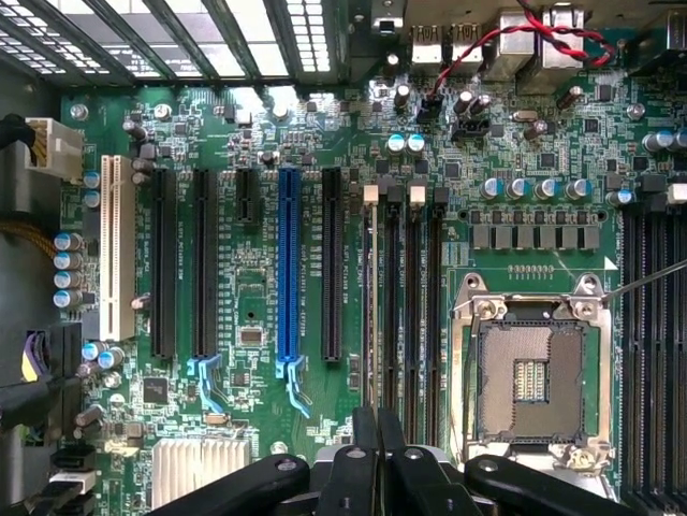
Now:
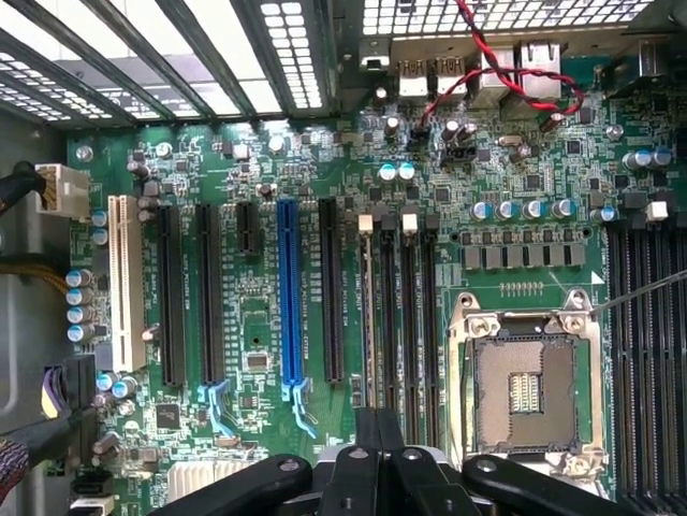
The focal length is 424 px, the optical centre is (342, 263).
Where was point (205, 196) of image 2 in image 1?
[204, 161]
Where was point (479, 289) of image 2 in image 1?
[486, 270]
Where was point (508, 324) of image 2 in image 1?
[515, 307]
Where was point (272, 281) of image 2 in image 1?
[270, 253]
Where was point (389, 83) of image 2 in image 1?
[401, 51]
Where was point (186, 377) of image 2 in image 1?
[176, 350]
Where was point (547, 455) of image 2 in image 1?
[551, 446]
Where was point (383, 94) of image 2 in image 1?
[395, 60]
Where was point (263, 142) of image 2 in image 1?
[267, 108]
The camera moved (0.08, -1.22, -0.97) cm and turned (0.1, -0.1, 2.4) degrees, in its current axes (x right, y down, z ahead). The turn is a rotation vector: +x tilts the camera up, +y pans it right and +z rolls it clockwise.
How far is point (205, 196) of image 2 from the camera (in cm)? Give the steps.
In image 1: (204, 161)
Lens distortion: small
Corrected for the turn = (204, 161) rotated by (-0.1, 0.1, -2.4) degrees = (201, 168)
Shift in y = 168 - 196 = -28 px
Pixels from centre = 168 - 263 = -95 px
Depth = (focal length × move down - pixels from centre × move ahead) / shift = (424 × (-1.22) - (-95) × (-0.97)) / (-28) = (-517.28 - 92.15) / (-28) = -609.43 / (-28) = 21.8 cm
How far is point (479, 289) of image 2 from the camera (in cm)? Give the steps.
In image 1: (486, 270)
Lens distortion: small
Corrected for the turn = (486, 270) rotated by (-0.1, 0.1, -2.4) degrees = (487, 265)
Shift in y = 265 - 289 = -24 px
Pixels from centre = 265 - 263 = 2 px
Depth = (focal length × move down - pixels from centre × move ahead) / shift = (424 × (-1.22) - 2 × (-0.97)) / (-24) = (-517.28 - (-1.94)) / (-24) = -515.34 / (-24) = 21.5 cm
